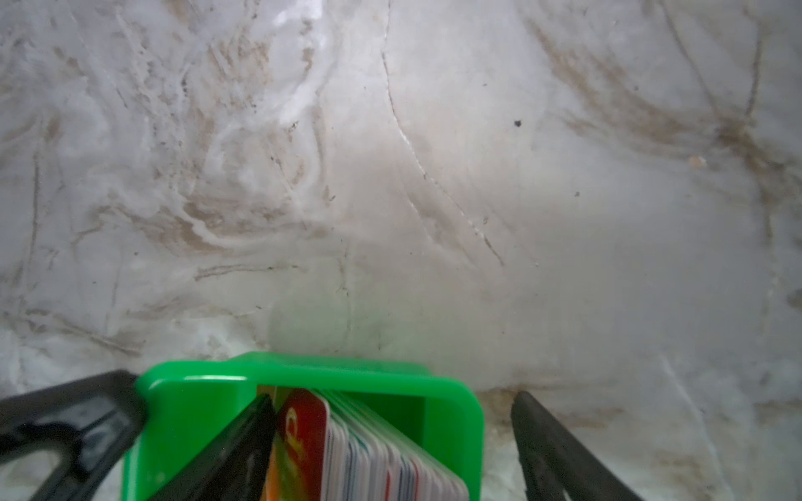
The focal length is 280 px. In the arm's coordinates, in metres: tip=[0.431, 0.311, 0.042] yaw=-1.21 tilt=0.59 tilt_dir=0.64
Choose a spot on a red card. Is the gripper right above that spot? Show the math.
Red card: at (304, 434)
Going straight down, the gripper lands at: (396, 409)
Error right in the picture ≈ -0.022 m
Error up in the picture ≈ 0.000 m
Picture right, in the arm's axes = (cos(yaw), sin(yaw)) = (cos(-1.21), sin(-1.21)) = (0.353, -0.936)
Picture up, in the arm's axes = (-sin(yaw), cos(yaw)) = (0.936, 0.353)
Move = error right × picture right + error up × picture up = -0.022 × (0.353, -0.936) + 0.000 × (0.936, 0.353) = (-0.008, 0.021) m
Target = tip + move = (0.431, 0.311) + (-0.008, 0.021) = (0.423, 0.332) m
Distance to move = √((-0.008)² + 0.021²) = 0.022 m
Lined up (within 0.02 m)? 0.022 ≥ 0.02, so no
